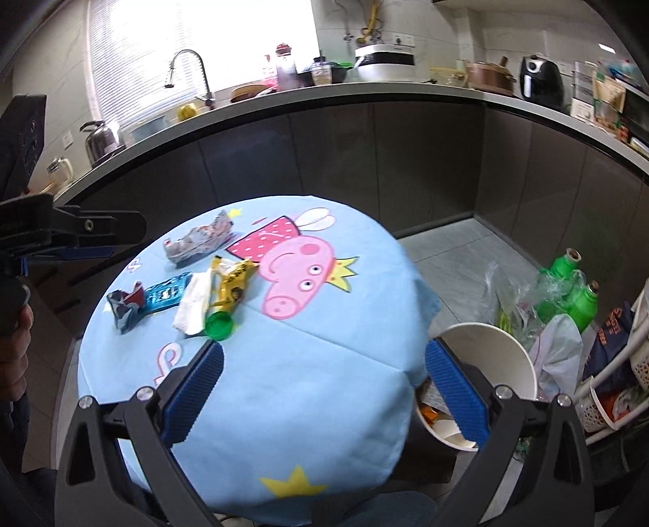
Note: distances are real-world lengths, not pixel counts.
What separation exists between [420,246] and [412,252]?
71 millimetres

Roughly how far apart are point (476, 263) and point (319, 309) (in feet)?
3.67

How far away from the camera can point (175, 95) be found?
3.117 ft

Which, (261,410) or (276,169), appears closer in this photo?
(261,410)

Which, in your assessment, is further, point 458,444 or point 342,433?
point 458,444

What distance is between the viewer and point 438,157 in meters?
1.05

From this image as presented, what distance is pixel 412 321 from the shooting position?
0.25 m

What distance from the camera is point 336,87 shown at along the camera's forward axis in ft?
2.45

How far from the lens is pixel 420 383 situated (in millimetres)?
226

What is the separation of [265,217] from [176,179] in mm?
596

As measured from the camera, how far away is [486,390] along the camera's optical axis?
0.215 feet

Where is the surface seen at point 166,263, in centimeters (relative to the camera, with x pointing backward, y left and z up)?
(-40.6, 30.2, 1.2)

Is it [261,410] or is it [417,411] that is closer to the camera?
[261,410]

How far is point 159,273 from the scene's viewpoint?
1.258ft

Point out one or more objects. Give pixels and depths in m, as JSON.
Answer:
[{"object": "silver crumpled wrapper", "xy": [199, 241], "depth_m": 0.389}, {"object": "green lid", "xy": [219, 324], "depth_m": 0.276}, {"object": "red-silver wrapper", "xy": [126, 306], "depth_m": 0.278}, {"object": "dark kitchen counter", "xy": [365, 122], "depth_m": 0.866}, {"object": "yellow packet", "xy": [233, 284], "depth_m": 0.290}, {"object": "blue packet", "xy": [166, 294], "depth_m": 0.318}]

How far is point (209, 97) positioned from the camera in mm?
974

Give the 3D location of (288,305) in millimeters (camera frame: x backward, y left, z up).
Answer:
(-289, 44, -42)

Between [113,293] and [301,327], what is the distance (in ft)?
0.93
